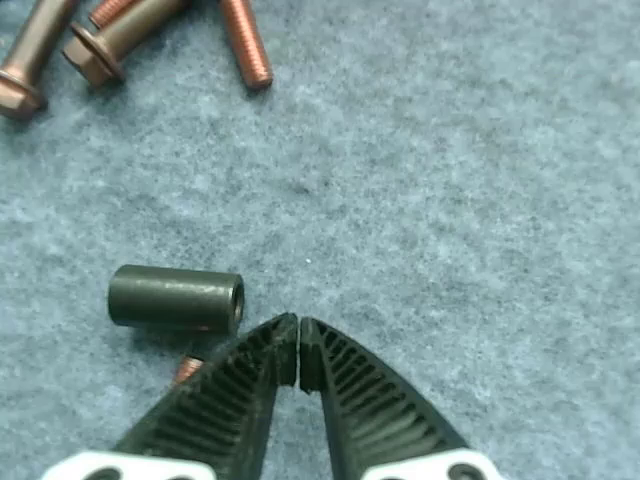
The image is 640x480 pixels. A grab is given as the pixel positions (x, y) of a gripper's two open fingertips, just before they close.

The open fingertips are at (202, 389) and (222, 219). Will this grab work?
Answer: Yes

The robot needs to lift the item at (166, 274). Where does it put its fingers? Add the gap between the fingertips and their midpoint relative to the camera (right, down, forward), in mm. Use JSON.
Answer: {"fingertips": [[177, 369], [191, 234]], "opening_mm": 40, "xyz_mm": [-44, 18, 134]}

